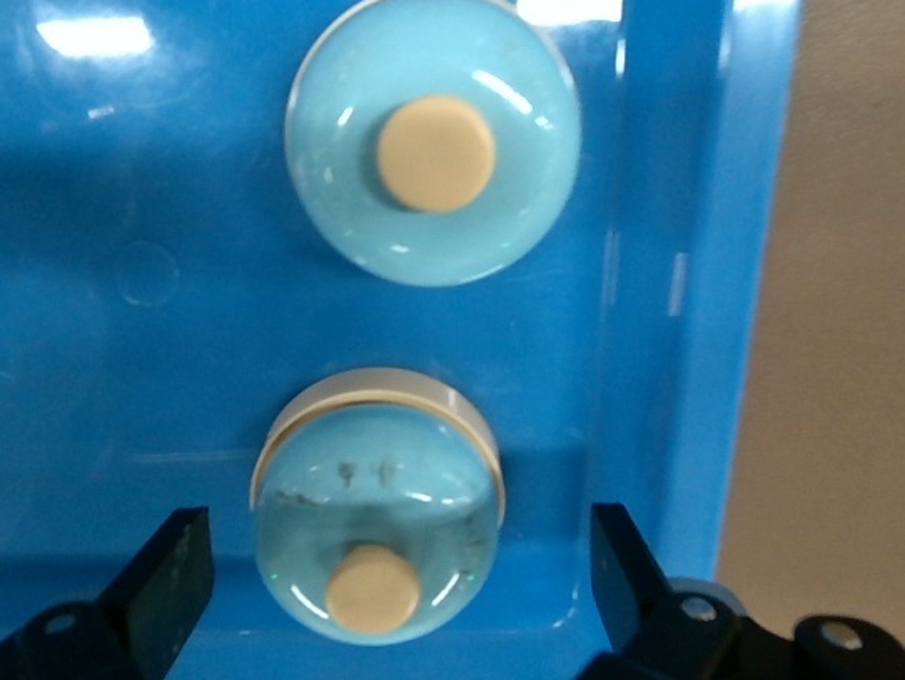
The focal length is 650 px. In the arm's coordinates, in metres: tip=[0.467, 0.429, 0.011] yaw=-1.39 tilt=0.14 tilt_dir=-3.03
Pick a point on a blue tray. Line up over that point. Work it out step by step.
Blue tray: pixel (126, 291)
Where the gripper would land: (400, 517)
Error right in the image ≈ -0.068 m
Error up in the image ≈ 0.057 m
Image right, in the arm's axes = (cos(yaw), sin(yaw)) = (cos(-1.39), sin(-1.39)) = (0.180, -0.984)
Image up, in the arm's axes = (-sin(yaw), cos(yaw)) = (0.984, 0.180)
Move = error right × image right + error up × image up = -0.068 × (0.180, -0.984) + 0.057 × (0.984, 0.180) = (0.044, 0.077) m
Goal = tip + move = (0.467, 0.429) + (0.044, 0.077) = (0.511, 0.506) m
Length of the move = √(0.044² + 0.077²) = 0.089 m
Lined up already (within 0.02 m)? 0.089 ≥ 0.02, so no
